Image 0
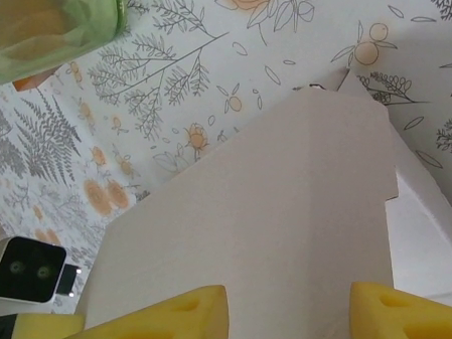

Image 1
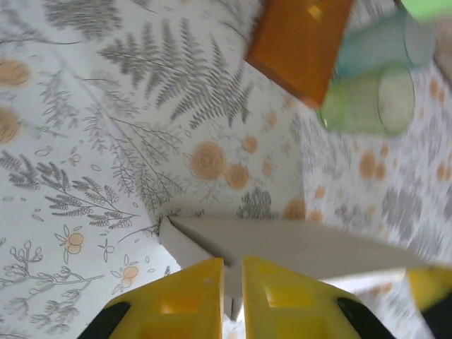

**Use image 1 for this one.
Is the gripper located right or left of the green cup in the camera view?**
left

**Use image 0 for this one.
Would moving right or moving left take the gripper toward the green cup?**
left

